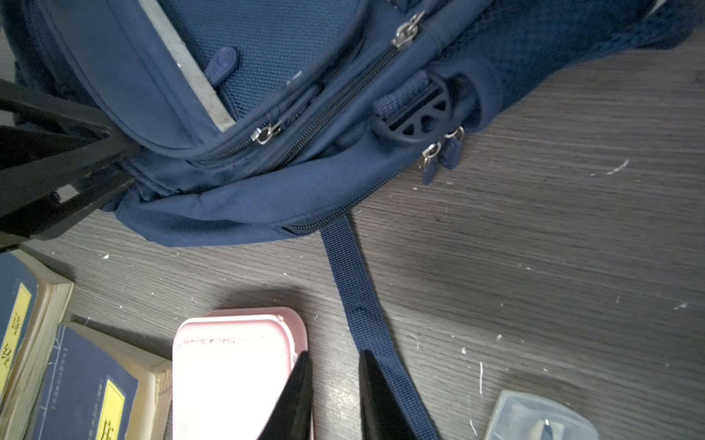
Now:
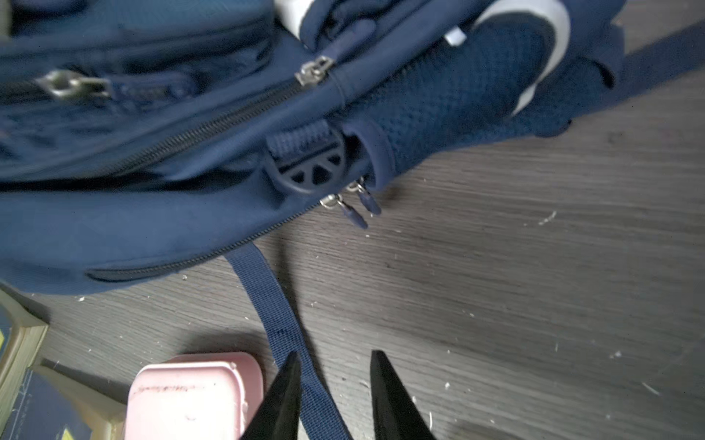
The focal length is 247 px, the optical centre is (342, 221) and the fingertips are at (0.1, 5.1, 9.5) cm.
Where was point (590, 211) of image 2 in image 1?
[668, 159]
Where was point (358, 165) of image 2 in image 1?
[463, 106]
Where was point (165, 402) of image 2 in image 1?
[212, 352]
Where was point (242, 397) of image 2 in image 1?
[292, 348]
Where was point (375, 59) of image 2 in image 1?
out of view
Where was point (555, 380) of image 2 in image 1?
[614, 331]
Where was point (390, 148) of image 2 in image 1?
[499, 80]
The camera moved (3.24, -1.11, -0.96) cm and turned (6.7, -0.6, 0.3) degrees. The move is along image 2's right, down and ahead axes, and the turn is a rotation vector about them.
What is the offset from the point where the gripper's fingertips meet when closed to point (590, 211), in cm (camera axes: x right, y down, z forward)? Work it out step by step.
Same point in image 1: (668, 159)
Lens distortion: small
Without the rotation = (668, 159) rotated by (-6.7, 0.6, -0.3) degrees = (667, 187)
Parallax in x = 667 − 590 = 77 px
Pixels from centre = 667 − 342 = 325 px
Depth = (focal length × move right − pixels from centre × move ahead) ÷ parallax = (247 × 3.24 − 325 × (-0.96)) ÷ 77 = (800.28 − (-312)) ÷ 77 = 1112.28 ÷ 77 = 14.4 cm
Right of the camera = (x − centre x) × depth ÷ focal length = (590 − 342) × 14.4 ÷ 247 = 14.5 cm
Down from the camera = (y − centre y) × depth ÷ focal length = (211 − 221) × 14.4 ÷ 247 = -0.6 cm
From the fingertips = (right, down, depth) − fingertips = (14.5, -0.6, 14.4) − (0.1, 5.1, 9.5) = (14.4, -5.7, 4.9) cm
Between the fingers? no
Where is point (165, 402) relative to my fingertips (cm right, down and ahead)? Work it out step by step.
Same point in image 1: (212, 352)
Lens distortion: small
Without the rotation = (212, 352) rotated by (-6.7, 0.6, -0.3) degrees = (207, 391)
Parallax in x = 207 − 165 = 42 px
Pixels from centre = 207 − 342 = -135 px
Depth = (focal length × move right − pixels from centre × move ahead) ÷ parallax = (247 × 3.24 − (-135) × (-0.96)) ÷ 42 = (800.28 − 129.6) ÷ 42 = 670.68 ÷ 42 = 16.0 cm
Right of the camera ≈ -11.5 cm
Down from the camera ≈ 11.0 cm
From the fingertips = (right, down, depth) − fingertips = (-11.5, 11.0, 16.0) − (0.1, 5.1, 9.5) = (-11.6, 5.9, 6.5) cm
Between the fingers? no
